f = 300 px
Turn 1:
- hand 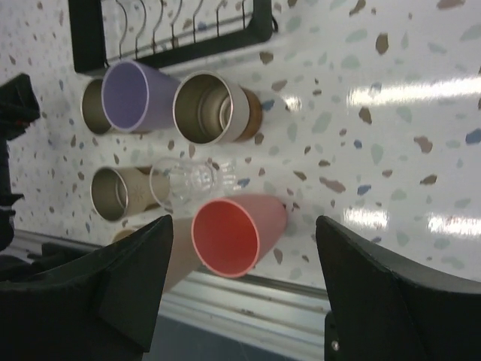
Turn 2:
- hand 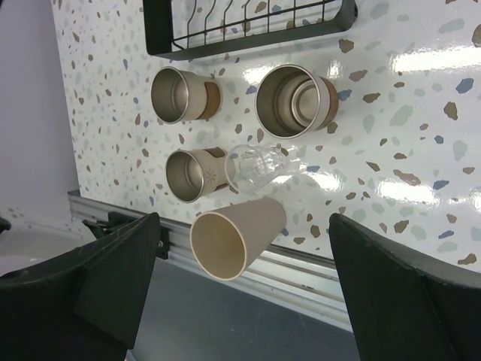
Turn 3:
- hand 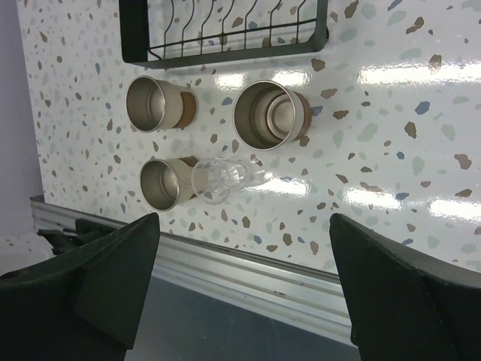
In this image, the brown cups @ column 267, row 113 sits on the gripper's right.
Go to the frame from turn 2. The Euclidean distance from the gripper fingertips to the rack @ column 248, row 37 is 271 mm.
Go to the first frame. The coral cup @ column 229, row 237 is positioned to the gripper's left.
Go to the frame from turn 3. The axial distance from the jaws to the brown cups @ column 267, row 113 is 256 mm.
